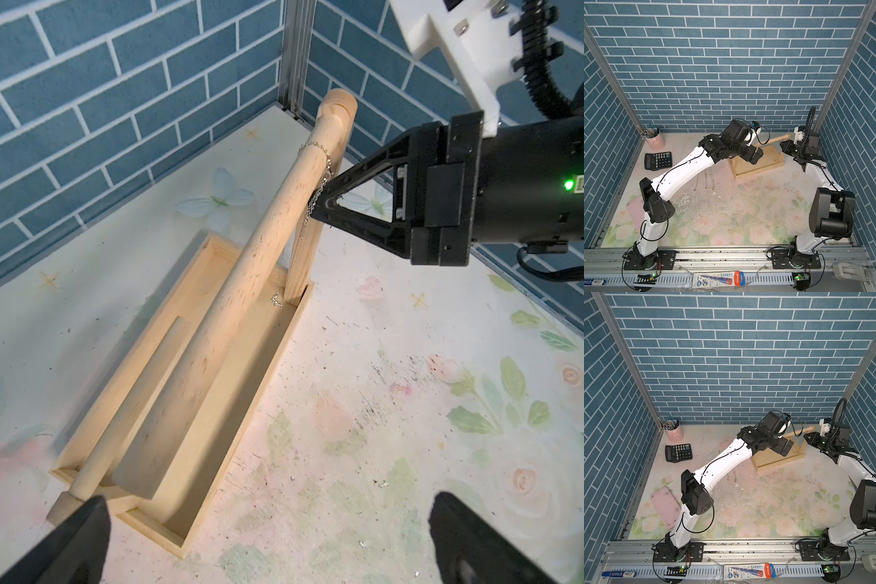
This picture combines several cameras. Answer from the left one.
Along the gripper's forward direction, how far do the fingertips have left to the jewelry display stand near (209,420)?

21.7 cm

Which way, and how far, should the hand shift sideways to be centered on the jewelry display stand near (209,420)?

left by 6.9 cm

